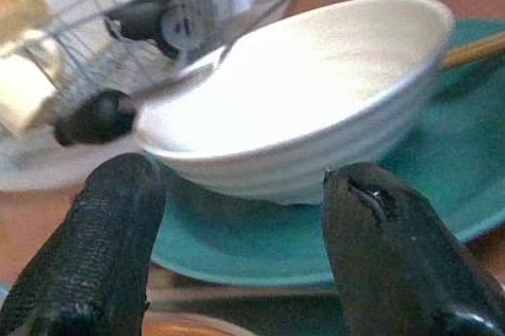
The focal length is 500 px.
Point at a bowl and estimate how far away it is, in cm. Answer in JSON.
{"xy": [321, 90], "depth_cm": 31.4}
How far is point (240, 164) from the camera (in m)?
0.195
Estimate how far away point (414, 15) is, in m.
0.244
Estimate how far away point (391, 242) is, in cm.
7.0
